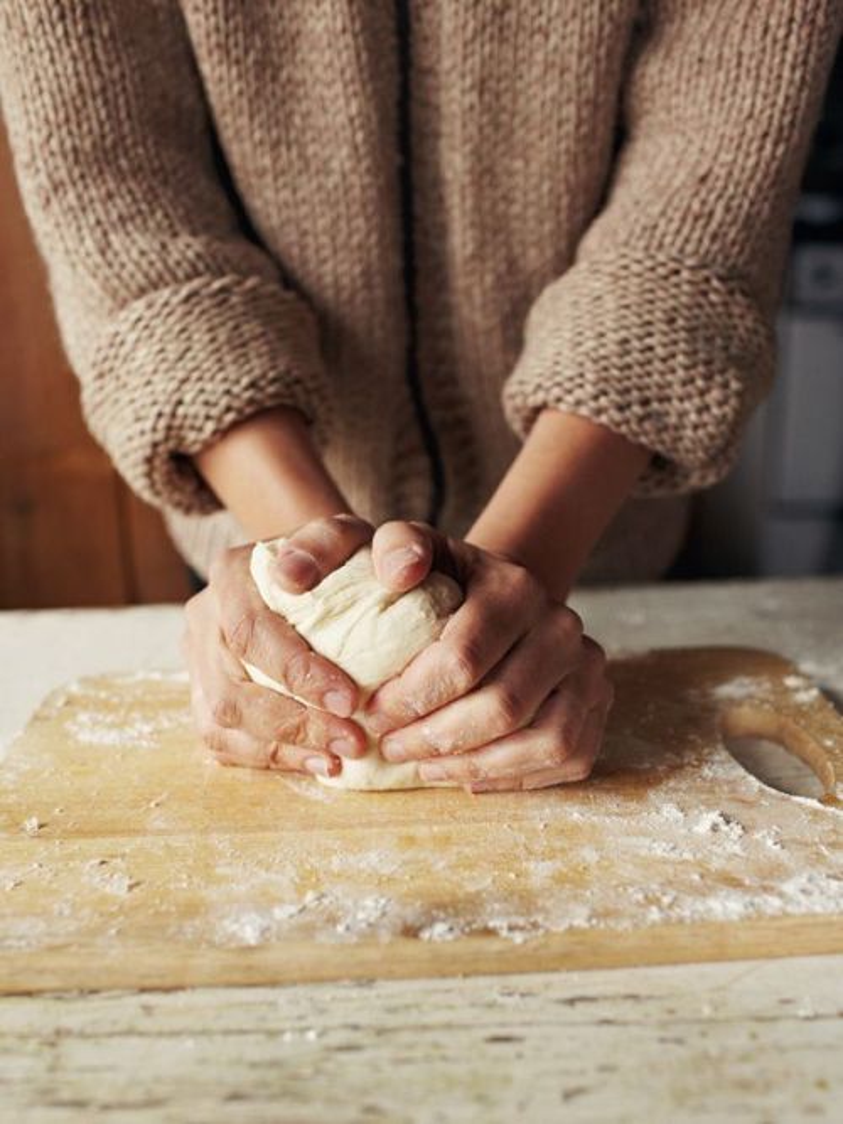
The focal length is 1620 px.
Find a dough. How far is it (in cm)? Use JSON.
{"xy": [359, 641], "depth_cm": 87.7}
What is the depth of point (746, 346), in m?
1.00
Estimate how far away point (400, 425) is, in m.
1.19
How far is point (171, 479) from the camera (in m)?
1.00
